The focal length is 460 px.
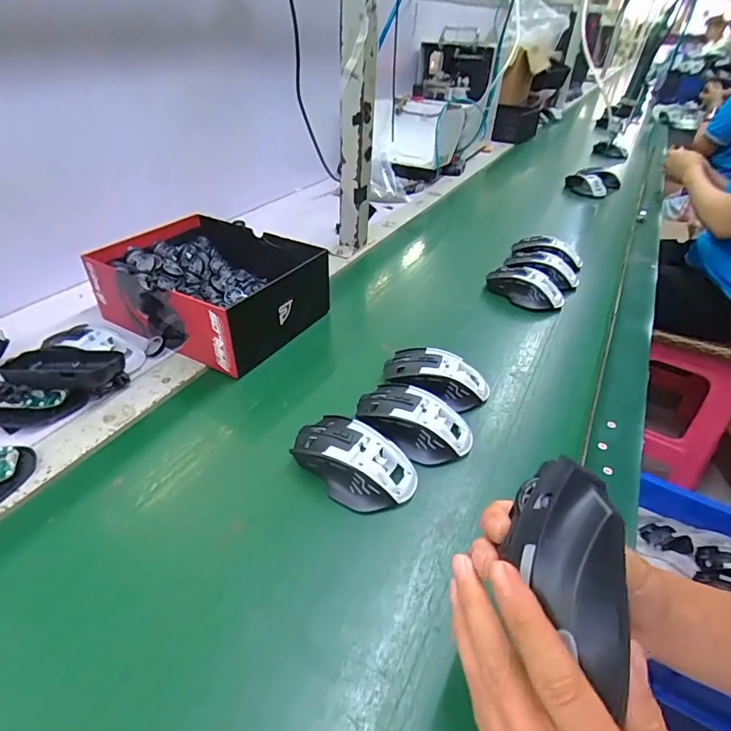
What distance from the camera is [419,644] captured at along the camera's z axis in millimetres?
305

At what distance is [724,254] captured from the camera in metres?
1.068

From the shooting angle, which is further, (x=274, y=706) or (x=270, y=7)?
(x=270, y=7)

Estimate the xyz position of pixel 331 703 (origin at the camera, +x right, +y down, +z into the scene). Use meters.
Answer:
(-0.021, 0.206, 0.279)

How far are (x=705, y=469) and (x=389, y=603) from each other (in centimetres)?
134.6

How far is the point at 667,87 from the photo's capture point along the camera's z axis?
219.7cm

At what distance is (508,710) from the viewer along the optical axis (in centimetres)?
19.2

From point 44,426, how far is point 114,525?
150 mm

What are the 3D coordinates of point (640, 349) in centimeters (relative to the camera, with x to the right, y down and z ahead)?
(35.7, -2.0, 59.7)

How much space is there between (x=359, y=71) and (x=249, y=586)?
652 millimetres

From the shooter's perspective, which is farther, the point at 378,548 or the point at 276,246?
the point at 276,246

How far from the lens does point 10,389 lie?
461 mm

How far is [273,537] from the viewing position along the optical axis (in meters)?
0.381

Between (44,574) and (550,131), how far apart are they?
2.240 meters

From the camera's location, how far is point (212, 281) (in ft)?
2.104

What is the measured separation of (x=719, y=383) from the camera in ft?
3.640

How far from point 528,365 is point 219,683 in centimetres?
44.0

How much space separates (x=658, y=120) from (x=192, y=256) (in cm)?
233.9

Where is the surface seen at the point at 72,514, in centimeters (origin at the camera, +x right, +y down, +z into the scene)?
(-23.6, 12.0, 36.9)

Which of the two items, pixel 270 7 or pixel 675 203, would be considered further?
pixel 675 203

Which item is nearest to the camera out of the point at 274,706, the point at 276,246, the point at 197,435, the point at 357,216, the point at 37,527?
the point at 274,706

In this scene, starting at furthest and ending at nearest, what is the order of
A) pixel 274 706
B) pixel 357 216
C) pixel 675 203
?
pixel 675 203 → pixel 357 216 → pixel 274 706

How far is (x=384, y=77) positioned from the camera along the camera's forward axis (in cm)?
111.8
